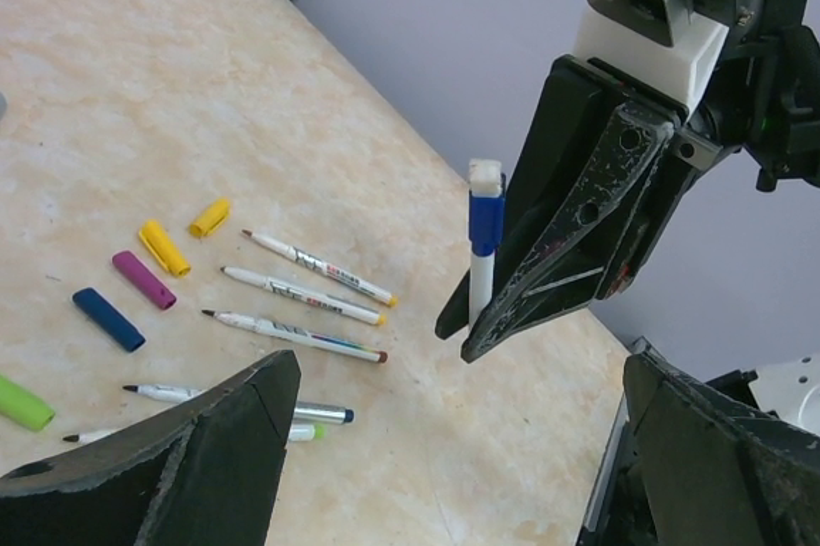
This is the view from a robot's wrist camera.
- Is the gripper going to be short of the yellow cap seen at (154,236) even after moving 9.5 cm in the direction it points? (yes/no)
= yes
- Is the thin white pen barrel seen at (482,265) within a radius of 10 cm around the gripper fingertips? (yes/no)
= yes
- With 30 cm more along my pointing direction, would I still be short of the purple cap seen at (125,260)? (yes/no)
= no
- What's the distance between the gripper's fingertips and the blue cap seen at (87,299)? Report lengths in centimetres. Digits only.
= 25.2
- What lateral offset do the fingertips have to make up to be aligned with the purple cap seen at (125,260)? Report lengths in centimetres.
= left by 20.1
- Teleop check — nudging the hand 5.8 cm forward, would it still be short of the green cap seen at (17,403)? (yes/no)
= no
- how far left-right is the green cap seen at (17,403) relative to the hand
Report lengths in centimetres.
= left by 20.0
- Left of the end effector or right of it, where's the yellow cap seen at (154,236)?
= left
